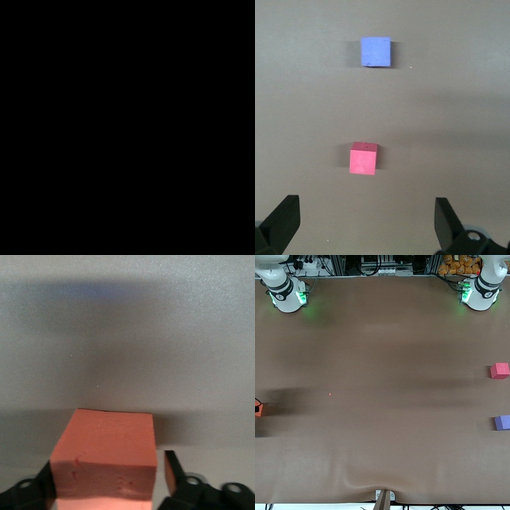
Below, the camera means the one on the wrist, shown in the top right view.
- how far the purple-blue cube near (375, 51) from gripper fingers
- The fingertips are 38.4 cm from the purple-blue cube near (375, 51).
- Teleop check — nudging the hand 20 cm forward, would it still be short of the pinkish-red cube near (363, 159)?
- Yep.
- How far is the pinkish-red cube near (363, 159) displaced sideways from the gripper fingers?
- Looks like 3.4 cm left.
